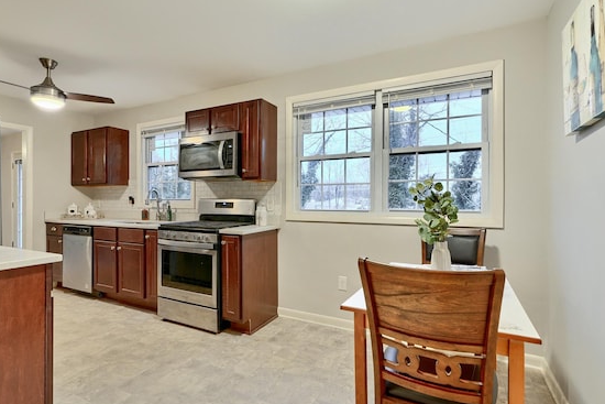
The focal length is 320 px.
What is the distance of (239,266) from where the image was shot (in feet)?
9.18

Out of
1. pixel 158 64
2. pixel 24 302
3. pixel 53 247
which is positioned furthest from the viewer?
pixel 53 247

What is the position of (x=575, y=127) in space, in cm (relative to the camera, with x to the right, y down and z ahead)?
(140, -38, 176)

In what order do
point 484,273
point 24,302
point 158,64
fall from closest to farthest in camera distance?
point 484,273
point 24,302
point 158,64

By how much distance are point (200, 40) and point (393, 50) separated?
1.65 meters

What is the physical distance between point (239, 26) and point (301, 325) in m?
2.64

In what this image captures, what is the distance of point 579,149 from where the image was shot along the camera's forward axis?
179 cm

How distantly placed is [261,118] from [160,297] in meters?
2.04

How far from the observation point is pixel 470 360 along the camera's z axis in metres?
1.08

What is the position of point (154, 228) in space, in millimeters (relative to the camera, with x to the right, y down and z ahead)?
(-1540, 276, 3263)

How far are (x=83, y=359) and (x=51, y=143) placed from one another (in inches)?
132

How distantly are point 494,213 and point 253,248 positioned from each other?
198 centimetres

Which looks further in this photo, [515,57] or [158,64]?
[158,64]

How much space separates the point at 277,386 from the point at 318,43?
103 inches

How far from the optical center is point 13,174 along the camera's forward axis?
5.33m

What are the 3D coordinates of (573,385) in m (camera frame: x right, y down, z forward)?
(1.43, 0.98, 1.79)

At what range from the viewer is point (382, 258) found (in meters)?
2.90

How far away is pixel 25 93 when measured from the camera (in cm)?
378

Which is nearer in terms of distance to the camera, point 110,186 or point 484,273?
point 484,273

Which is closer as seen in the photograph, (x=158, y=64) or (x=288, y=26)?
(x=288, y=26)

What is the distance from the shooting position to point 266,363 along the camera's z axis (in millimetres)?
2338

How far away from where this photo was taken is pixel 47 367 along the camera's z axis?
4.98 ft

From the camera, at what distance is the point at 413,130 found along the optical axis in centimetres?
288
